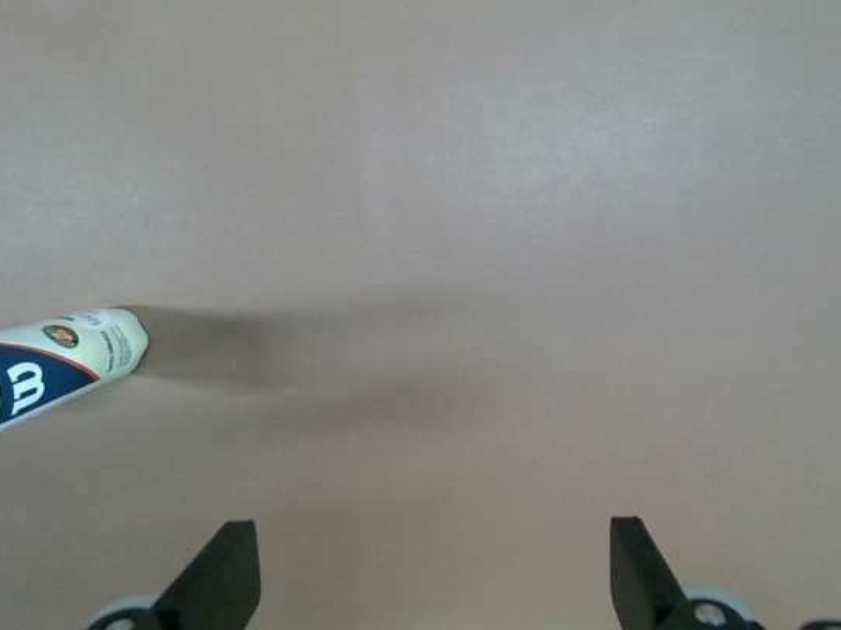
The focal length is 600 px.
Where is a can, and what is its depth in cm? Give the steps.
Pixel: (33, 366)
Opposite edges: (33, 324), (67, 398)
Size in pixels = sqrt((67 - 33)^2 + (398 - 324)^2) = 81 px
Real size: about 6.7 cm
Depth = focal length * real size / size in pixels = 600 * 6.7 / 81 = 49.6 cm
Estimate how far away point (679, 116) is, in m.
0.58
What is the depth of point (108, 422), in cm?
63.6
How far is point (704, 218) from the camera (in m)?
0.60
